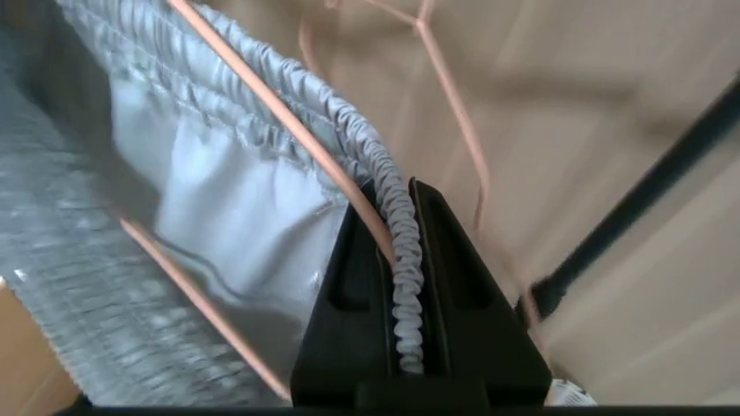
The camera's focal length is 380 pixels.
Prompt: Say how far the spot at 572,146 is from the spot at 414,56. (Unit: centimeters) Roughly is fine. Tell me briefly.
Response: About 25 cm apart.

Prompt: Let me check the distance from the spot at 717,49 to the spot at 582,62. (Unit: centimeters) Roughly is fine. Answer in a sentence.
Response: It comes to 13 cm.

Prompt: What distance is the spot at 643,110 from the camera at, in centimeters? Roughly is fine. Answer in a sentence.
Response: I'd say 45 cm.

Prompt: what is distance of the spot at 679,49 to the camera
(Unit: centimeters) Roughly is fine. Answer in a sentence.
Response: I'd estimate 40 cm.

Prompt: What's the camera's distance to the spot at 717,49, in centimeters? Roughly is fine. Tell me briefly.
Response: Roughly 40 cm.

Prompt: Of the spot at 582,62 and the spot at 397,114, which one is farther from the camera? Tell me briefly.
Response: Looks like the spot at 397,114.

